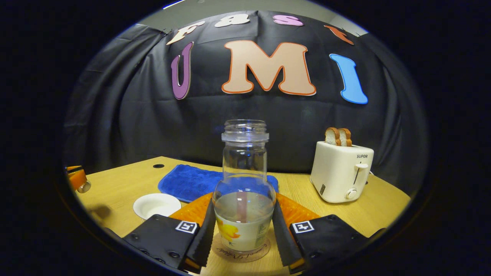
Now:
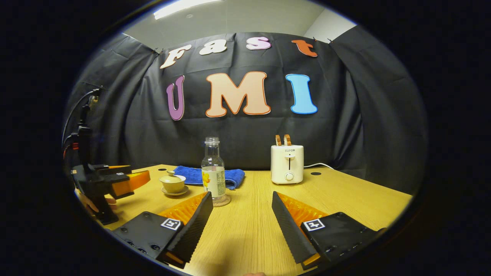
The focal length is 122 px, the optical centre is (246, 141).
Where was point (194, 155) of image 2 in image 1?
[203, 146]
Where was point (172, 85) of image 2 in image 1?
[177, 57]
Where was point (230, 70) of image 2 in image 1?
[257, 39]
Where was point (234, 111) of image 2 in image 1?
[266, 87]
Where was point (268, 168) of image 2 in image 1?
[306, 172]
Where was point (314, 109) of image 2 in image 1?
[365, 99]
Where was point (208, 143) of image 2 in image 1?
[237, 140]
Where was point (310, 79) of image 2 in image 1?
[356, 64]
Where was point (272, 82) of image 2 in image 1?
[315, 58]
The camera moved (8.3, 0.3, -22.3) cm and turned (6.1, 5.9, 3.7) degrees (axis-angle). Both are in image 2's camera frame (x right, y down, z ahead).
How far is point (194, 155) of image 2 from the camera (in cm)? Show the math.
In image 1: (203, 146)
Lens distortion: small
With the camera's turn undone = (203, 146) rotated by (-6.1, -5.9, -3.7) degrees = (189, 163)
Shift in y = 163 - 155 = 8 px, too small to triangulate
Depth ~ 73.1 cm
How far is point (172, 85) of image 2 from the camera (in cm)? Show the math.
In image 1: (177, 57)
Lens distortion: too large to triangulate
Depth ~ 69.6 cm
